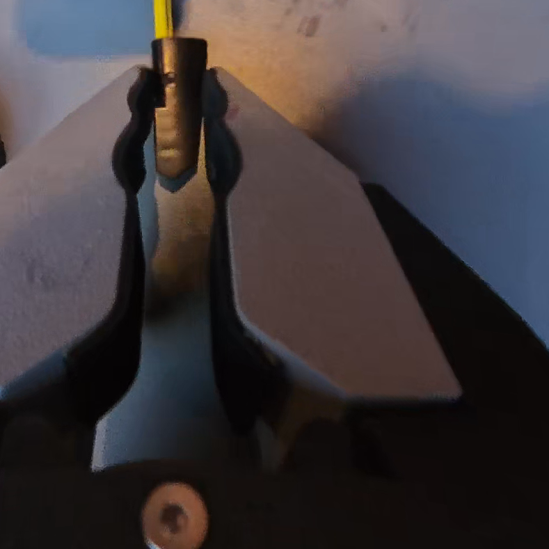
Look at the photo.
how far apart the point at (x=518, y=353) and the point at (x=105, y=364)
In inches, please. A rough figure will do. 2 inches.
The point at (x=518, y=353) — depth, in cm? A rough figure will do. 8 centimetres.
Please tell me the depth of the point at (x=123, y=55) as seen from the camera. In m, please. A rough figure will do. 0.14 metres.
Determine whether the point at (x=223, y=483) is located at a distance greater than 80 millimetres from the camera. No.
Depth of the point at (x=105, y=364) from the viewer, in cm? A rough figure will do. 7 centimetres.
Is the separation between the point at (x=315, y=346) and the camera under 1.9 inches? No.
